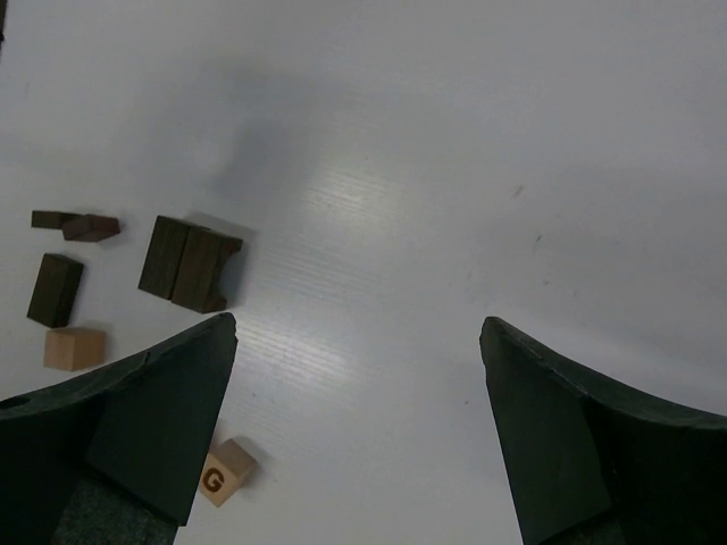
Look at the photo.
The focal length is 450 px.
Is the horizontal gap from the brown block at 228,464 to the right edge bigger than half the image width?

yes

Pushing it toward the image centre, which direction does the brown block at 228,464 go: right or left?

right

A puck slides from the tan cube at 74,349 horizontally toward the right border of the image. Will it go over the image's central vertical line?

yes

If you guide a person sharing the camera's view toward the tan cube at 74,349 by clock directions, with 12 straight ahead, is it closer to 9 o'clock or 3 o'clock?

9 o'clock

